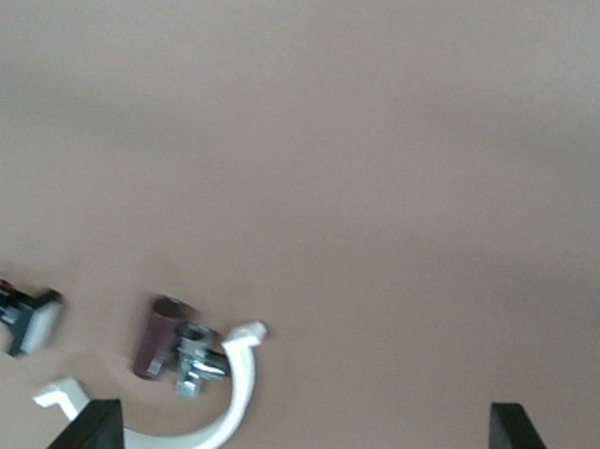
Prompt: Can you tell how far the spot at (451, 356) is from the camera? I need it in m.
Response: 0.490 meters

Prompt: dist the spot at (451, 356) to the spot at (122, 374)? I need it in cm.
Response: 27.3 centimeters

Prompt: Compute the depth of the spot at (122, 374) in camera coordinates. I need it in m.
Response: 0.536 meters

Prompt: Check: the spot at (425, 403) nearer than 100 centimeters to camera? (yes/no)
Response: yes

